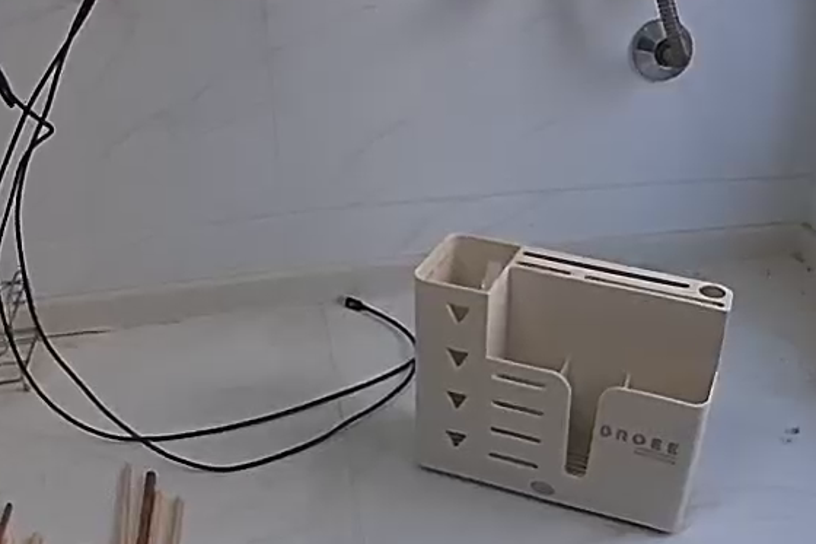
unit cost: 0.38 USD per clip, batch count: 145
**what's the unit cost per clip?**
0.38 USD

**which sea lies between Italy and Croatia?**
The Adriatic Sea lies between Italy and Croatia.

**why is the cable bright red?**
It isn't, the cable is black.

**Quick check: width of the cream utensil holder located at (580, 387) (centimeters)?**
20.8 cm

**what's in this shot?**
A cream plastic holder with slots and compartments sits on a pale surface against a light wall, with a looped black cable to its left and some thin wooden sticks at the bottom left.

